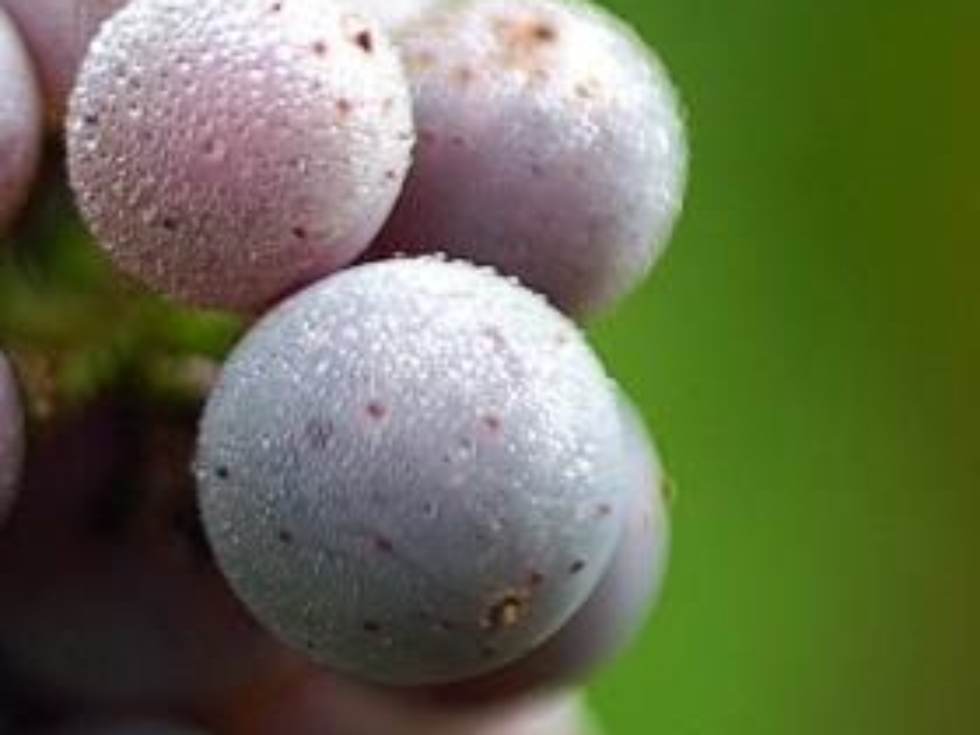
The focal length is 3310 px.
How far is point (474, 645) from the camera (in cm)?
12.0
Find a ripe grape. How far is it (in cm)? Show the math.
Position in the image: (411, 470)
Opposite edges: (204, 516), (617, 425)
Apparent size = √((617 - 204)² + (516 - 425)²) = 423 px
Real size ≈ 1.5 cm
Distance from the camera = focal length × real size / apparent size = 3310 × 1.5 / 423 = 11.7 cm
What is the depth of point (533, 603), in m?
0.120
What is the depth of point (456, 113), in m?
0.128
